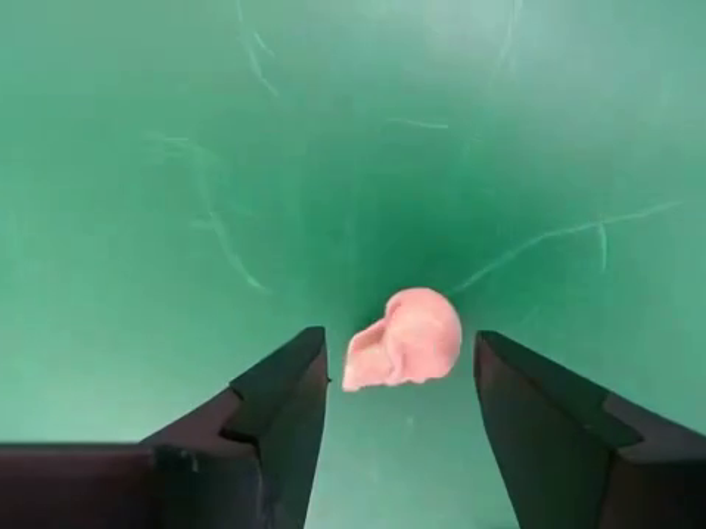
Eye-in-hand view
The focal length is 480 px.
Prompt: I need to know which of the cream skull trinket at (x=401, y=342) and point (x=572, y=460) is farther from the camera.
1. point (x=572, y=460) 2. the cream skull trinket at (x=401, y=342)
Response: 2.

Prompt: I need to know which of point (x=560, y=392) and point (x=694, y=407) is farther from the camera.
1. point (x=560, y=392) 2. point (x=694, y=407)
Response: 2.

Prompt: I need to know which of point (x=264, y=53) and point (x=3, y=286) is farther from the camera.
1. point (x=264, y=53) 2. point (x=3, y=286)
Response: 2.

Prompt: Estimate how far the cream skull trinket at (x=401, y=342) lies from point (x=694, y=407) in the physical scene.
1. 84 mm 2. 175 mm 3. 40 mm 4. 19 mm
Response: 1.

Prompt: How far does point (x=16, y=372) lie from the point of view of this shot?
1. 47 mm 2. 84 mm 3. 150 mm
Response: 3.

Prompt: How much distance separates the camera from point (x=24, y=189)?
1. 133 mm 2. 81 mm
Response: 1.

Prompt: Straight-line distance, point (x=3, y=286) to point (x=560, y=392)?
1. 109 mm 2. 154 mm
Response: 2.

